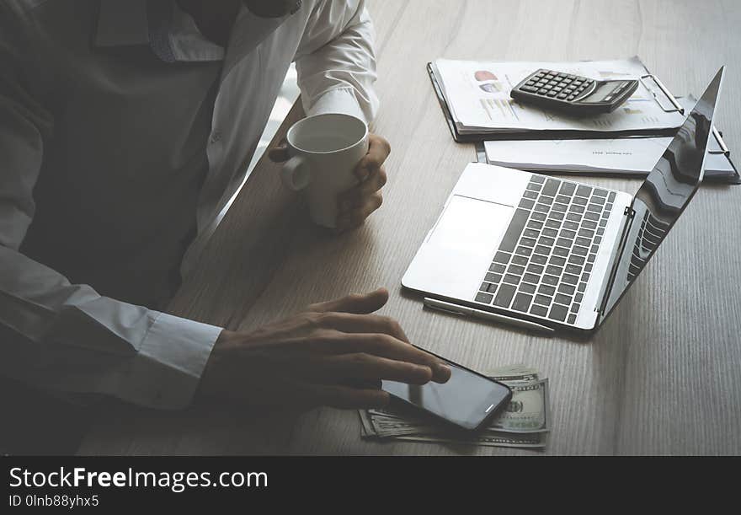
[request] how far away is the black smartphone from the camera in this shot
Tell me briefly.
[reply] Maybe 89.9 centimeters.
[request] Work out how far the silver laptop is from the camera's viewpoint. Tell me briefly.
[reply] About 104.7 centimeters.
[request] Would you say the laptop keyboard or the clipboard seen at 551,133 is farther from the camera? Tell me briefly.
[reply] The clipboard lies farther out.
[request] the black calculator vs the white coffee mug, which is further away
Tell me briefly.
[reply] The farther one is the black calculator.
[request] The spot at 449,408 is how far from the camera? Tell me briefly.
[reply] Maybe 89.2 centimeters.
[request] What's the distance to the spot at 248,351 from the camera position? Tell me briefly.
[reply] That's 92.5 centimeters.
